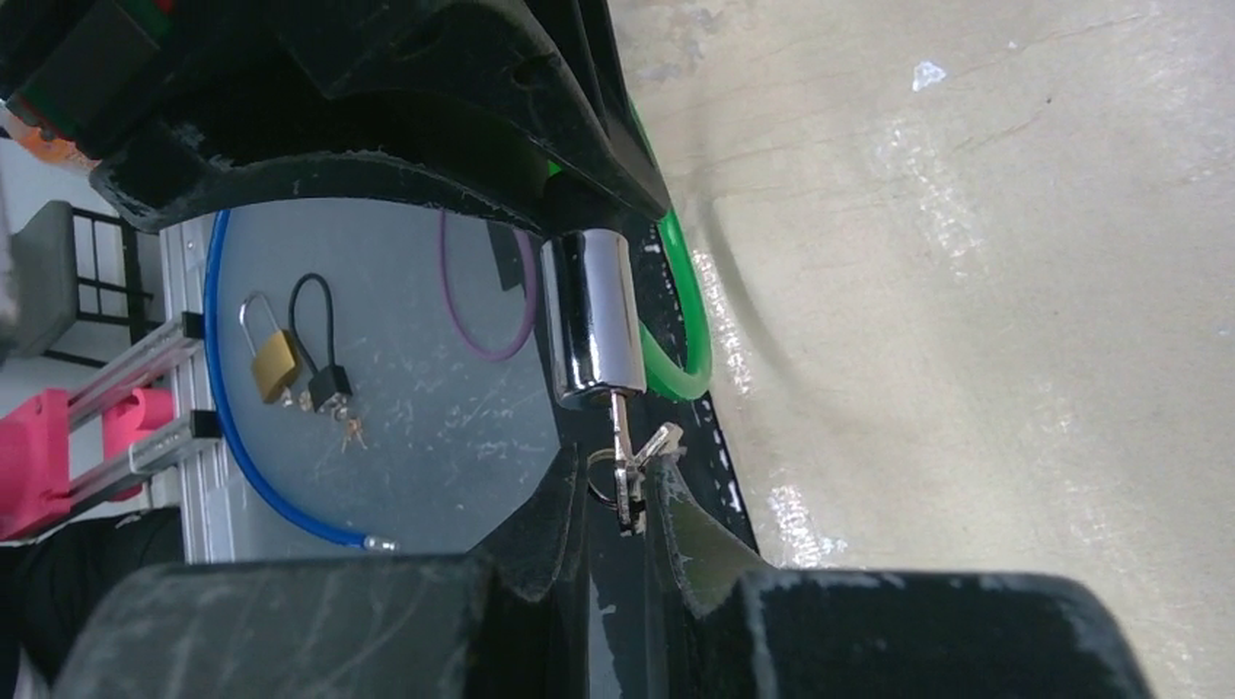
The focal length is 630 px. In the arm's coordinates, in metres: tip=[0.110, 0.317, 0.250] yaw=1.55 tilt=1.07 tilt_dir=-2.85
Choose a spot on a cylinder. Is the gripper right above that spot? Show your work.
Cylinder: at (584, 258)
Where the gripper would land: (830, 469)
Offset right in the image ~ -0.004 m
Offset up in the image ~ 0.049 m
Image right, in the arm's axes = (cos(yaw), sin(yaw)) = (cos(1.55), sin(1.55)) = (0.021, 1.000)
Image up, in the arm's axes = (-sin(yaw), cos(yaw)) = (-1.000, 0.021)
Move = offset right * image right + offset up * image up = -0.004 * (0.021, 1.000) + 0.049 * (-1.000, 0.021) = (-0.049, -0.003) m
Goal = tip + move = (0.110, 0.317) + (-0.049, -0.003) = (0.061, 0.314) m
Length of the move = sqrt((-0.049)**2 + (-0.003)**2) = 0.049 m
Lined up (within 0.02 m)? 0.049 >= 0.02, so no
